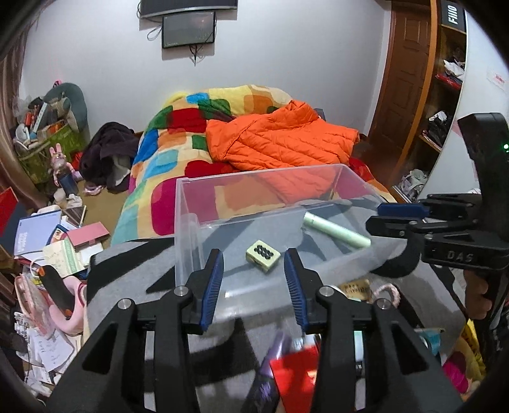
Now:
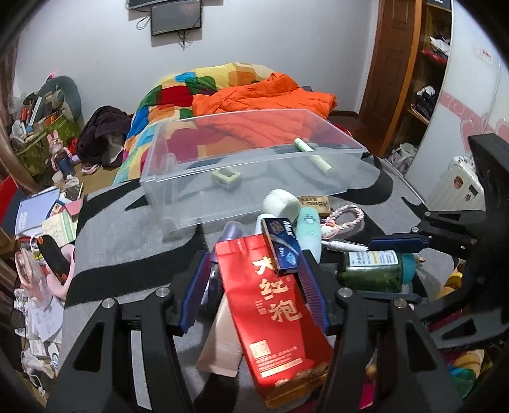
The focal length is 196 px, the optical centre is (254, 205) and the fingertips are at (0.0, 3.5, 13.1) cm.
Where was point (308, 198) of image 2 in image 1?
[351, 285]
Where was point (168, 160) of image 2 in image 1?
[191, 226]
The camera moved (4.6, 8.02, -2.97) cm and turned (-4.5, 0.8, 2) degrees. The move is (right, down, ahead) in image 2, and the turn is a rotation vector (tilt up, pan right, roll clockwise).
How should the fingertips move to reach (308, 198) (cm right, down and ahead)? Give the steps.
Same point in image 1: (351, 285)
Lens distortion: too large to triangulate
Depth ≈ 22.8 cm
Right of the camera = (x - centre x) * depth / focal length = (308 - 254) * 22.8 / 196 = 6.3 cm
Down from the camera = (y - centre y) * depth / focal length = (198 - 205) * 22.8 / 196 = -0.8 cm
Offset = (right, down, depth) - fingertips = (6.3, -0.8, 22.8) - (0.0, 3.5, 13.1) = (6.3, -4.3, 9.7) cm
Is that point where the fingertips would close? no
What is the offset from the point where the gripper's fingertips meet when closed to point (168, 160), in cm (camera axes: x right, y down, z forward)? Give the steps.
Same point in image 1: (191, 226)
Lens distortion: too large to triangulate
Depth ≈ 27.9 cm
Right of the camera ≈ -13.4 cm
Down from the camera ≈ -7.0 cm
Offset = (right, down, depth) - fingertips = (-13.4, -7.0, 27.9) - (0.0, 3.5, 13.1) = (-13.4, -10.5, 14.8) cm
Is that point where the fingertips would close? no
